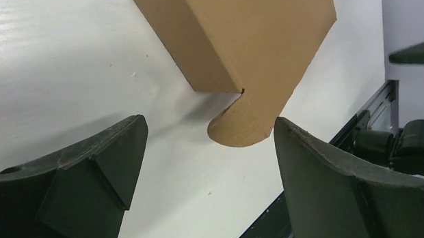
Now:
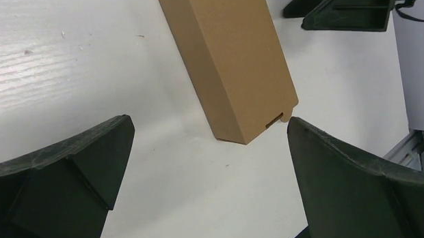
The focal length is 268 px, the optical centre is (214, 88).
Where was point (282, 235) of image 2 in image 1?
hidden
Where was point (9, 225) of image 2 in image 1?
on the gripper
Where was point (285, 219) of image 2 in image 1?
hidden
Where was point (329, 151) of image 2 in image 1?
on the gripper
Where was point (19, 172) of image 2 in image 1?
on the gripper
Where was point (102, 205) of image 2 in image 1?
on the gripper
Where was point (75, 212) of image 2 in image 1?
on the gripper
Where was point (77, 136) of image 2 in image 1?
on the gripper
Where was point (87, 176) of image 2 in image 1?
on the gripper
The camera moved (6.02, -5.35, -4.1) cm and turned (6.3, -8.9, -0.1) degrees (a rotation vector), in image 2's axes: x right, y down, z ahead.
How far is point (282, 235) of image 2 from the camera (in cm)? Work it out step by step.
In image 1: hidden, so can't triangulate
Depth ≈ 35.7 cm
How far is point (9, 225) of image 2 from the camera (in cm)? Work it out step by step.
In image 1: it moves with the camera, so can't triangulate
Depth ≈ 6.5 cm
